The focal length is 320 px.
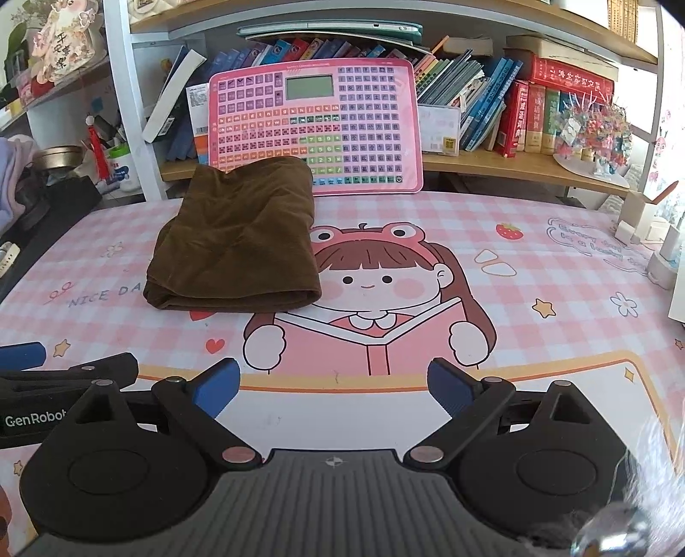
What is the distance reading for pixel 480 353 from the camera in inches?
8.77

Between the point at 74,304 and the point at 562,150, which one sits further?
the point at 562,150

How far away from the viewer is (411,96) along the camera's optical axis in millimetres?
397

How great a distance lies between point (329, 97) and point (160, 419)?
17.77 inches

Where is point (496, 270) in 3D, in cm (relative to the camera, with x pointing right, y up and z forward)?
(17.0, 1.6, 29.7)

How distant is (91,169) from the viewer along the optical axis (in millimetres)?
547

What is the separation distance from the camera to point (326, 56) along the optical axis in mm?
407

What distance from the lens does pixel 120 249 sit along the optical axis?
0.382 meters

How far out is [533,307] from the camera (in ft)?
0.828

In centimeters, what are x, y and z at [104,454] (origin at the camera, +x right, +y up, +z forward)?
(-4.6, -3.4, 4.6)

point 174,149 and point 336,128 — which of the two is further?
point 174,149

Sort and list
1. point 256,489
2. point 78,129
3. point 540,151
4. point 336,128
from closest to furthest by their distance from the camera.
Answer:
point 256,489 < point 336,128 < point 540,151 < point 78,129

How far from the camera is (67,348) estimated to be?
0.243 m

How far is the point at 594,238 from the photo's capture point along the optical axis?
13.35 inches

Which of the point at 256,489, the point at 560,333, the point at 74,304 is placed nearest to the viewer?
the point at 256,489

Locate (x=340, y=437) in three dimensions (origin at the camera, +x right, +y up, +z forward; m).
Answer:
(0.006, -0.093, 0.183)

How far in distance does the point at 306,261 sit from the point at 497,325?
0.552ft

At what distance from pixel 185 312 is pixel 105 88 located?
2.709ft

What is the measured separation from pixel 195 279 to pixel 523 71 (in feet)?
1.997

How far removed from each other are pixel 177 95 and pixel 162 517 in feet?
1.716

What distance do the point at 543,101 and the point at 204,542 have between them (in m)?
0.698

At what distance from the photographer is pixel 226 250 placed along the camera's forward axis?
274 millimetres

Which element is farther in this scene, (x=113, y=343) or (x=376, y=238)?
(x=376, y=238)
